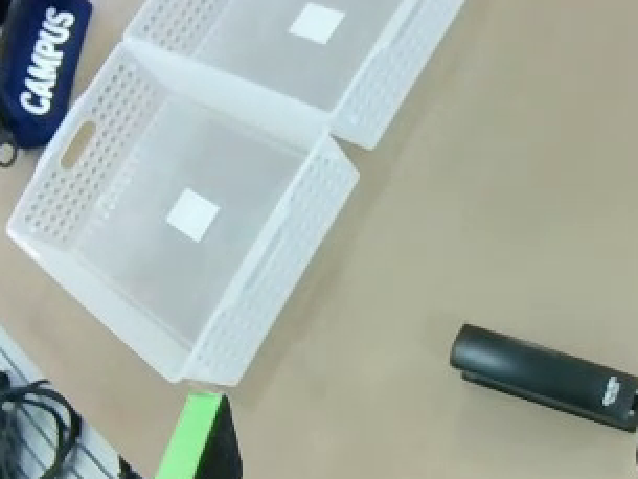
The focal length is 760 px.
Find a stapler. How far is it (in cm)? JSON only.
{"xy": [551, 379], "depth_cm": 42.5}
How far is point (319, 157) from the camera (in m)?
0.532
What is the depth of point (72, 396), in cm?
62.0
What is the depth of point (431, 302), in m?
0.524
